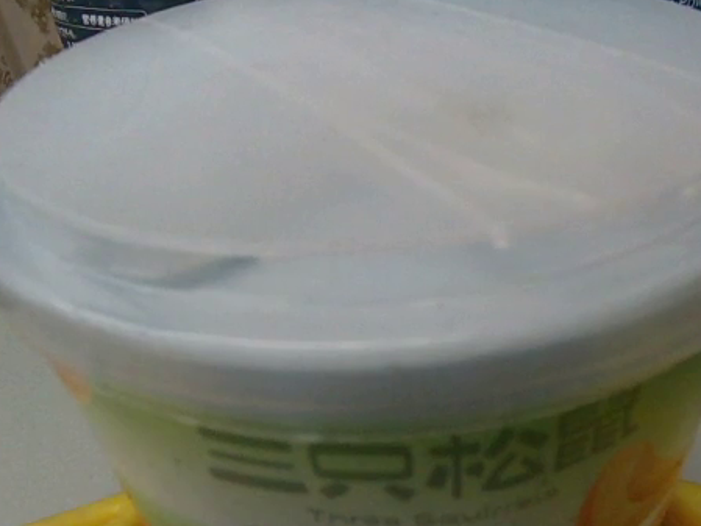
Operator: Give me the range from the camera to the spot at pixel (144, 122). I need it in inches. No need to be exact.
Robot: 2 in
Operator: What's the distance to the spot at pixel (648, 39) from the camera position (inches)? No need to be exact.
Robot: 2 in
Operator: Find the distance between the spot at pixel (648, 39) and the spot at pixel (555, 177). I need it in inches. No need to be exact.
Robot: 1 in
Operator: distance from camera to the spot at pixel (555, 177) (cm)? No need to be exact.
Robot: 4 cm
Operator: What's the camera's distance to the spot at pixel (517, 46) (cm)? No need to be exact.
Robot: 6 cm
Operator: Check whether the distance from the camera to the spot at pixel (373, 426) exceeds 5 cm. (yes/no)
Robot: No
